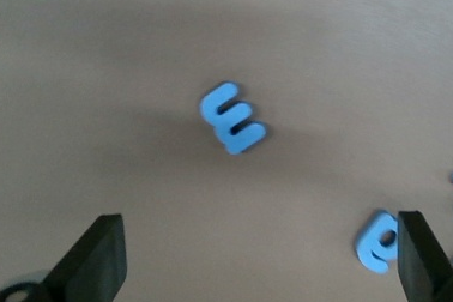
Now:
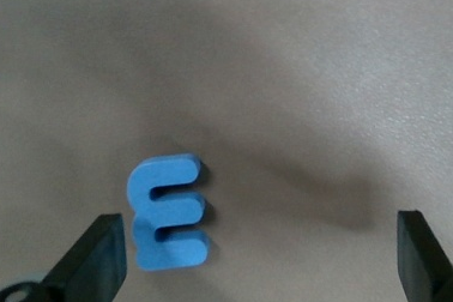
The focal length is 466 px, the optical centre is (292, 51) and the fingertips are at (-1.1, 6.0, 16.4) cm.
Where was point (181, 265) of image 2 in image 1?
[252, 141]
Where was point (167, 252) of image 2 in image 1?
[241, 138]
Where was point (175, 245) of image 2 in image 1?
[245, 132]
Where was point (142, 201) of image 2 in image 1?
[213, 117]
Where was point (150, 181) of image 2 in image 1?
[213, 104]
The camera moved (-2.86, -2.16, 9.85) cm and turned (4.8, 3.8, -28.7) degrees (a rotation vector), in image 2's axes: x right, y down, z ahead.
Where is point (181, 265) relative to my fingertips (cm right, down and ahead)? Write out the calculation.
Same point in image 1: (252, 141)
Lens distortion: small
Without the rotation = (252, 141) rotated by (-4.8, -3.8, 28.7) degrees = (172, 143)
Disparity in y = 143 - 265 = -122 px
Pixels from centre = 143 - 51 = 92 px
Depth = (focal length × move down - pixels from centre × move ahead) / disparity = (466 × (-2.16) - 92 × 9.85) / (-122) = (-1006.56 - 906.2) / (-122) = -1912.76 / (-122) = 15.7 cm
Right of the camera = (x - centre x) × depth / focal length = (181 - 292) × 15.7 / 466 = -3.7 cm
Down from the camera = (y - centre y) × depth / focal length = (265 - 51) × 15.7 / 466 = 7.2 cm
From the fingertips = (right, down, depth) - fingertips = (-3.7, 7.2, 15.7) - (-1.1, 6.0, 16.4) = (-2.6, 1.2, -0.7) cm
Would the fingertips close on that exact spot? maybe
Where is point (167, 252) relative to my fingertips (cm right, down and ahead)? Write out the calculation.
Same point in image 1: (241, 138)
Lens distortion: small
Without the rotation = (241, 138) rotated by (-4.8, -3.8, 28.7) degrees = (163, 135)
Disparity in y = 135 - 252 = -117 px
Pixels from centre = 135 - 51 = 84 px
Depth = (focal length × move down - pixels from centre × move ahead) / disparity = (466 × (-2.16) - 84 × 9.85) / (-117) = (-1006.56 - 827.4) / (-117) = -1833.96 / (-117) = 15.7 cm
Right of the camera = (x - centre x) × depth / focal length = (167 - 292) × 15.7 / 466 = -4.2 cm
Down from the camera = (y - centre y) × depth / focal length = (252 - 51) × 15.7 / 466 = 6.8 cm
From the fingertips = (right, down, depth) - fingertips = (-4.2, 6.8, 15.7) - (-1.1, 6.0, 16.4) = (-3.1, 0.8, -0.7) cm
Would the fingertips close on that exact spot? maybe
